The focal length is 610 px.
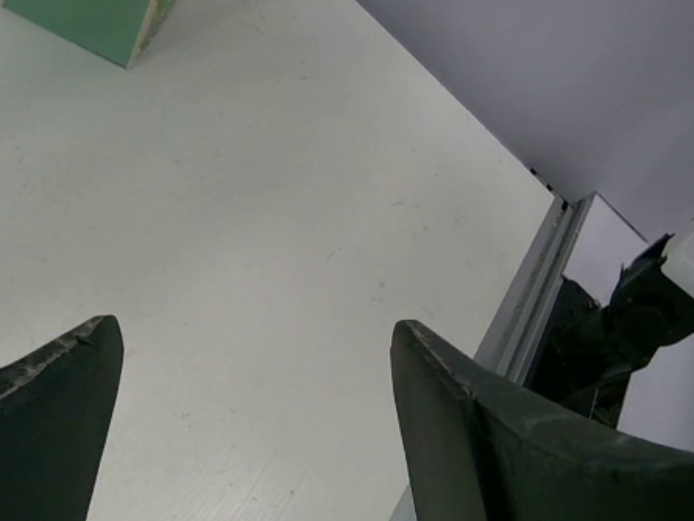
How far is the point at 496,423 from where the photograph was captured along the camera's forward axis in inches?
3.37

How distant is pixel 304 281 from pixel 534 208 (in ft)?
1.191

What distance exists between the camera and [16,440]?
88 mm

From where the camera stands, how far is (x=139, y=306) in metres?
0.402

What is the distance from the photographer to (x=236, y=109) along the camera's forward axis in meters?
0.547

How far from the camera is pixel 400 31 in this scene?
81.9 centimetres

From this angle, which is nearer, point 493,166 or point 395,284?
point 395,284

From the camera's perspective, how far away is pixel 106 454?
34.5 cm

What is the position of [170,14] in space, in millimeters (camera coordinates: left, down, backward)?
(166, -232, -562)

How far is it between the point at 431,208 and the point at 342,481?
0.305m

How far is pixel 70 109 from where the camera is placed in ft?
1.464

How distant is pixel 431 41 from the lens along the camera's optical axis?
809mm

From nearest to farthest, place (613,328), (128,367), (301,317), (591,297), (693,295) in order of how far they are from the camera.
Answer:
(128,367), (301,317), (693,295), (613,328), (591,297)

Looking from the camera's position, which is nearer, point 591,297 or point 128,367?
point 128,367

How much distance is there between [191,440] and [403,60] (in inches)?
21.22

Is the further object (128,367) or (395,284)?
(395,284)

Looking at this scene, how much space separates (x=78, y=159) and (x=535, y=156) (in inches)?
23.71

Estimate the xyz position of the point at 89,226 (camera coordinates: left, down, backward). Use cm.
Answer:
(17.9, -2.3, -40.9)

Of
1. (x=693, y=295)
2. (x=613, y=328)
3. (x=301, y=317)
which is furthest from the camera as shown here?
(x=613, y=328)

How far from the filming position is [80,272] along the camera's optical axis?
390 millimetres

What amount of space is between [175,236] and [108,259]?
57 mm

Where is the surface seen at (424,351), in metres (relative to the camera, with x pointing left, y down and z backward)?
(-0.015, 0.018, -0.121)

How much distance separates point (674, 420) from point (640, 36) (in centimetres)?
41.9
